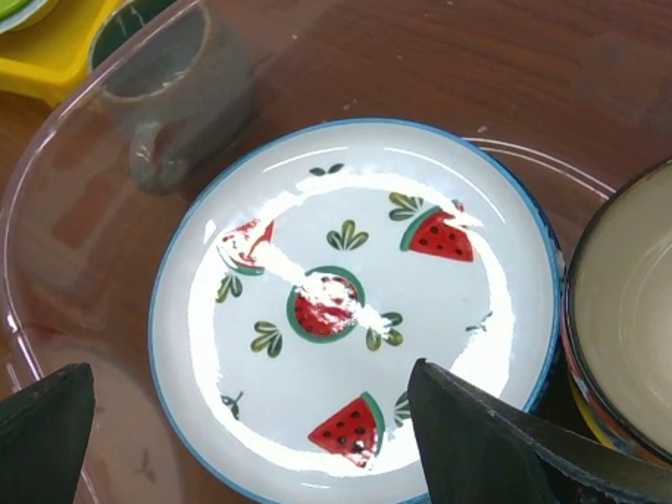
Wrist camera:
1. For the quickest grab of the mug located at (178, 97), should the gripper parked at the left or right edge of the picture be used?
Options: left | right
left
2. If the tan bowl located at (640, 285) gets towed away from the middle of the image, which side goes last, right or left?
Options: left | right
left
